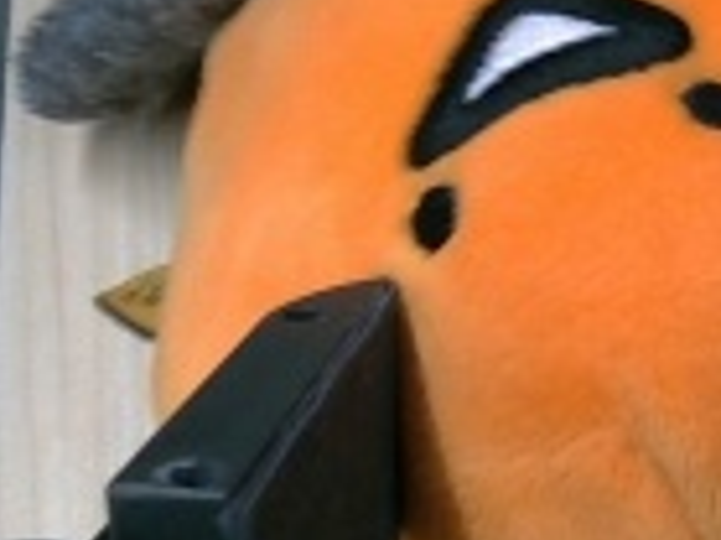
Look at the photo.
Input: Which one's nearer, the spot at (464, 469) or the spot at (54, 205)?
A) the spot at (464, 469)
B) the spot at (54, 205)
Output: A) the spot at (464, 469)
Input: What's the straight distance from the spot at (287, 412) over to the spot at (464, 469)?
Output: 20 mm
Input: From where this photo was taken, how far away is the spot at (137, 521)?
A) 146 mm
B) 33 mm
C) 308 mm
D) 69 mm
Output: D) 69 mm
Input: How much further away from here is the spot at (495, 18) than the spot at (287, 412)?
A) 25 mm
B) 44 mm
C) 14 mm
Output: A) 25 mm
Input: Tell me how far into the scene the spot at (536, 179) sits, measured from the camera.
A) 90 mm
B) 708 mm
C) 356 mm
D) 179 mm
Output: A) 90 mm
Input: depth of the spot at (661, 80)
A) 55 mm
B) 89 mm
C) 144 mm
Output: B) 89 mm
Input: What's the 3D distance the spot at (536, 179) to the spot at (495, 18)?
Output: 19 mm
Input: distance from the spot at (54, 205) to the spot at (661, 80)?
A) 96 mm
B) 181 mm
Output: B) 181 mm
